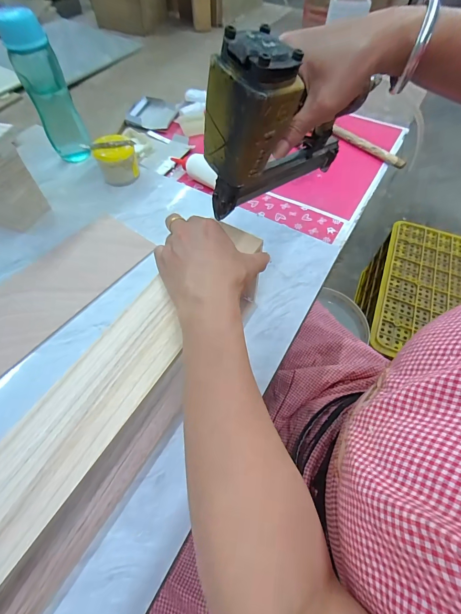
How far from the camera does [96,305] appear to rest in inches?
17.96

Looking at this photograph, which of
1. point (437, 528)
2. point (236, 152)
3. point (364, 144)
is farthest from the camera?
point (364, 144)

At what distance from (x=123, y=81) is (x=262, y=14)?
808 millimetres

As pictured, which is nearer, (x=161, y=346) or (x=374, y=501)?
(x=374, y=501)

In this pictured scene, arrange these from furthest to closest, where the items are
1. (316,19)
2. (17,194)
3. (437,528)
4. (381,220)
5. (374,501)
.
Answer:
(381,220) > (316,19) > (17,194) > (374,501) > (437,528)

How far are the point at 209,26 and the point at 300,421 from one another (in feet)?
5.040

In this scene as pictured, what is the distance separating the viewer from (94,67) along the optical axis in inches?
37.70

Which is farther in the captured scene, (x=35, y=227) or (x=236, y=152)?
(x=35, y=227)

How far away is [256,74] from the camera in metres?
0.204

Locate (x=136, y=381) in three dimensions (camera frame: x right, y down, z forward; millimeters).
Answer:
(-83, 65, 257)

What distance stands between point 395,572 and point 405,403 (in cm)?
8.9

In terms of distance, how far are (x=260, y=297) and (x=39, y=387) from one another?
1.101ft

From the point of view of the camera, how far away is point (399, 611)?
0.131 meters

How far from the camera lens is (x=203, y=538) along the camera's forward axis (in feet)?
0.557

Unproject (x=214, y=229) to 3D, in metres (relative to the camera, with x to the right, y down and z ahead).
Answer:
(-0.016, -0.079, 0.297)

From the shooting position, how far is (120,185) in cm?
60.8

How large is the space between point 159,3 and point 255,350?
57.32 inches

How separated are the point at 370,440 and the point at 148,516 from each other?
26.6 centimetres

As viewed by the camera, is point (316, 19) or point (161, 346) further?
point (316, 19)

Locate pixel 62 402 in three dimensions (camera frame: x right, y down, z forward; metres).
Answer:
(-0.142, 0.081, 0.248)

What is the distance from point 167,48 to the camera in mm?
1079

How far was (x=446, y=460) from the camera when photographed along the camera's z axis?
0.487 ft

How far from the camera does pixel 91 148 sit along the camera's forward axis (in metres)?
0.566
